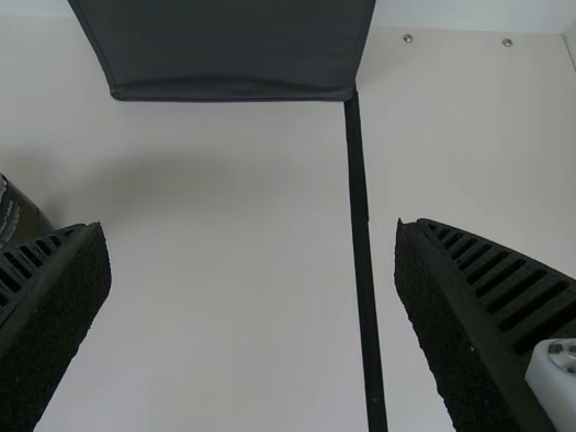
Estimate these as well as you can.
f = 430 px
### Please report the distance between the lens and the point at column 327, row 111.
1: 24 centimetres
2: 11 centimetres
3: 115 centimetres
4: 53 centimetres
4

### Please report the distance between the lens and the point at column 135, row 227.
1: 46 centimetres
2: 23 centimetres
1

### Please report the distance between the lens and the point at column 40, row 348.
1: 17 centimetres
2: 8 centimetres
2

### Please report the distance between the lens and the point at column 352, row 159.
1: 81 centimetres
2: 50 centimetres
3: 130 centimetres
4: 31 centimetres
2

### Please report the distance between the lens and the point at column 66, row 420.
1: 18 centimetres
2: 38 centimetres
2

